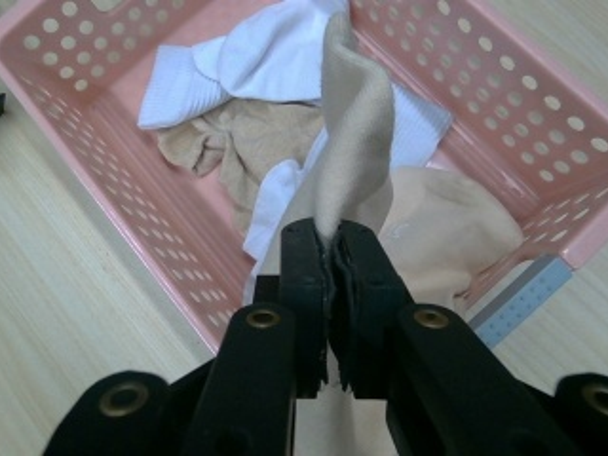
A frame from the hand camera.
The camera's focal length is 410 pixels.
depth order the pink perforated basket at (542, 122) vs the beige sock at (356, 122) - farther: the pink perforated basket
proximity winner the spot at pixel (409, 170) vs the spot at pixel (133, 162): the spot at pixel (409, 170)
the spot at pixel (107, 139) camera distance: 0.29m
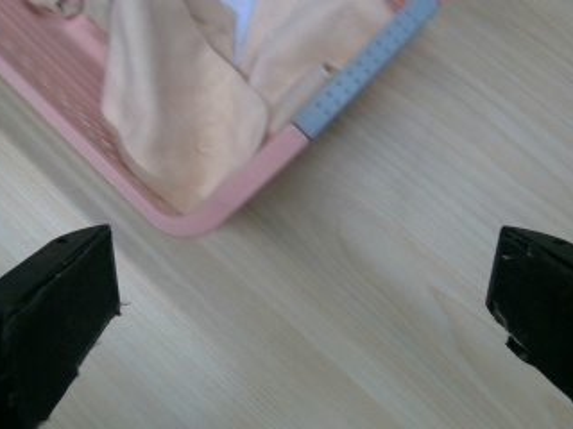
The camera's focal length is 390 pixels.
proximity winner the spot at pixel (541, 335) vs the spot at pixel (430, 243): the spot at pixel (541, 335)
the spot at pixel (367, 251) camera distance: 0.23m
